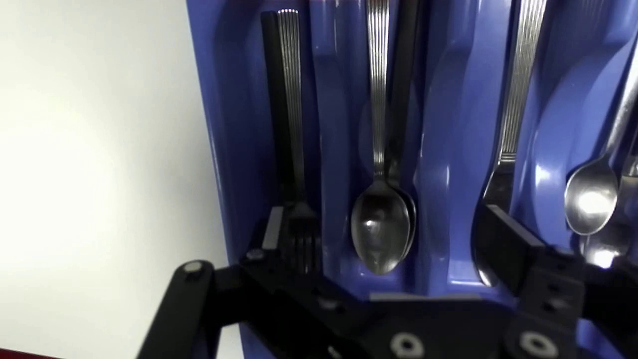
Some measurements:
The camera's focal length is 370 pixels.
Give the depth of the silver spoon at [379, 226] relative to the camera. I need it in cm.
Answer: Approximately 24.8 centimetres
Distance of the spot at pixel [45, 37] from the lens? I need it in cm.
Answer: Approximately 26.8 centimetres
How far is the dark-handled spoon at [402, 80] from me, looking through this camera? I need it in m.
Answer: Approximately 0.221 metres
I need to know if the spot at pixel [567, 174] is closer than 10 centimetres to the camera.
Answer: No
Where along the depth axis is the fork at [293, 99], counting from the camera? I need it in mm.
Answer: Approximately 238 millimetres
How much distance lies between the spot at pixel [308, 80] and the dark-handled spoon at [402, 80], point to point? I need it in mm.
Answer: Approximately 60 millimetres
